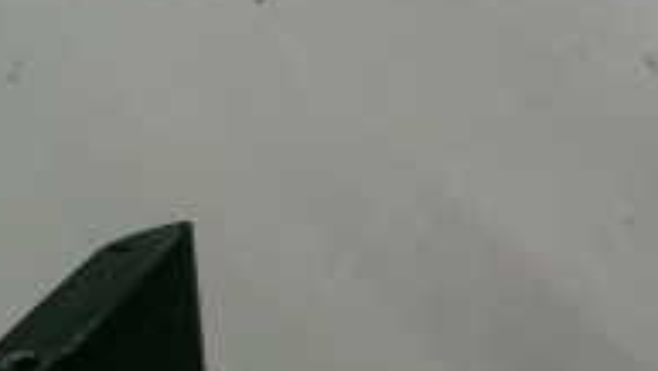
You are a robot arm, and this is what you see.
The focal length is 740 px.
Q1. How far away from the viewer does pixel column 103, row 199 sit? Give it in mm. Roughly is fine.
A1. 226

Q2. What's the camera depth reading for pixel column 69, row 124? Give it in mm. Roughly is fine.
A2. 235

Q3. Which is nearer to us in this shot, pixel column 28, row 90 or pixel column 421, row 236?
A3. pixel column 421, row 236

